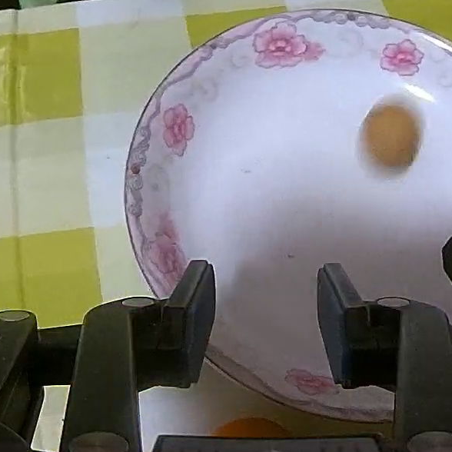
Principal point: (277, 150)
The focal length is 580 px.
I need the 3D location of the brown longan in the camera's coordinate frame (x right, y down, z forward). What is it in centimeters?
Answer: (5.3, -0.3, 25.4)
